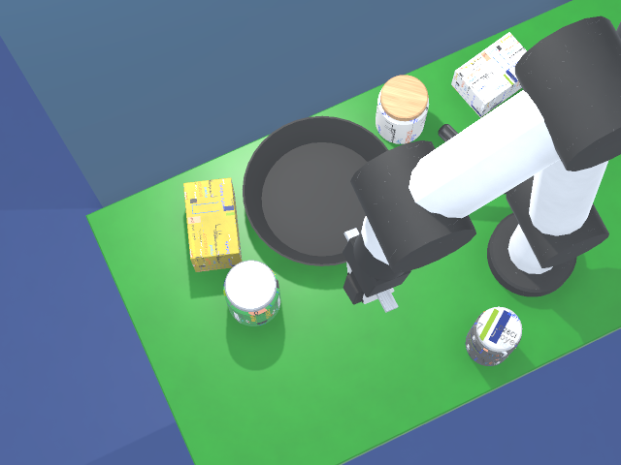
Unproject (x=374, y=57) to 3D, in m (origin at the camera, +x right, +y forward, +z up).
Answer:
(0.149, 2.531, 0.410)

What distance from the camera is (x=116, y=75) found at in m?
2.056

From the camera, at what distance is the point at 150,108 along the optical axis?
2.250 metres

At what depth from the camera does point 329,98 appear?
2.632 meters

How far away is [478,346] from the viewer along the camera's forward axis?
4.945 feet

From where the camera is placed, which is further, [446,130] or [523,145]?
[446,130]

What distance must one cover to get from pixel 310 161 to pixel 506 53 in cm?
34.8

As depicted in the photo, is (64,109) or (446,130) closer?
(446,130)

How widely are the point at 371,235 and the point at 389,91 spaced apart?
0.481m

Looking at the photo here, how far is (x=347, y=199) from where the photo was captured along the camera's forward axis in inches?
65.49

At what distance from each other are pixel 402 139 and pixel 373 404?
40.9 cm

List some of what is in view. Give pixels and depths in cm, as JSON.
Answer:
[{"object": "jar", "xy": [494, 336], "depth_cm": 148.5}]

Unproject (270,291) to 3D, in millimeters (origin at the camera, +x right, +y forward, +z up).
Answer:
(-57, 1523, -83)

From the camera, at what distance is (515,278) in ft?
5.225

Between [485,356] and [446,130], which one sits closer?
[485,356]

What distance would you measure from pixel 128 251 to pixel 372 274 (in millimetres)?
534

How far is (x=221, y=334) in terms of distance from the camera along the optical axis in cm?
160.6

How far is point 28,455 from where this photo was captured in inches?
96.09
